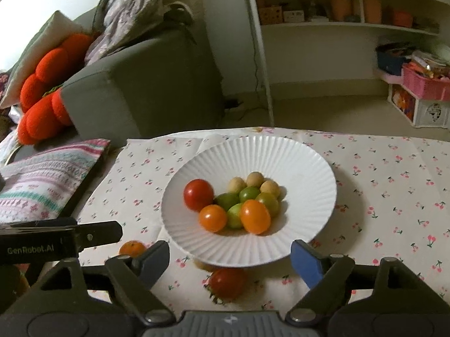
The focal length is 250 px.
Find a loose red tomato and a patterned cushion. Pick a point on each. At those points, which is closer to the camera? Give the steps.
Loose red tomato: at (228, 283), depth: about 21.7 cm
Patterned cushion: at (41, 178), depth: about 38.8 cm
Comparison: 21.7 < 38.8
Closer to the camera: loose red tomato
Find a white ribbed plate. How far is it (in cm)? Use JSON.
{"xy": [305, 164], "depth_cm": 30.8}
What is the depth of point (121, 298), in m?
0.066
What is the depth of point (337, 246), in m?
0.251
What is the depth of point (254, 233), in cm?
25.8
